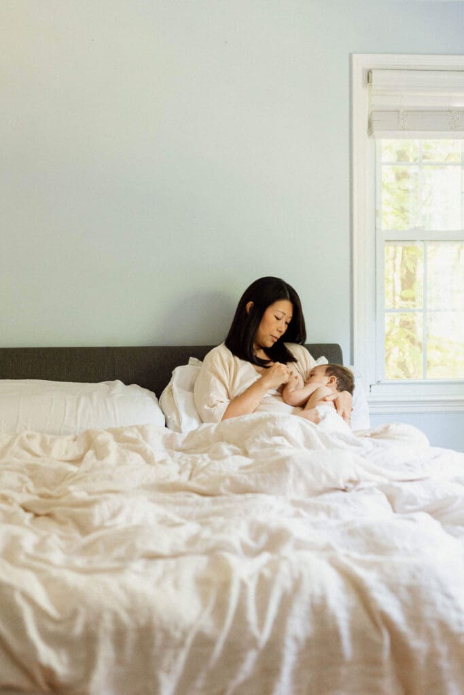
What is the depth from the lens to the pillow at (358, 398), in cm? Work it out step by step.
Opposite edges: (322, 356), (364, 432)
Actual size across the line of sight ≈ 38.5 cm
Size in pixels = √((364 - 322)² + (432 - 356)²) = 87 px
Focal length ≈ 610 px
Depth = focal length · actual size / size in pixels = 610 · 38.5 / 87 = 269.9 cm
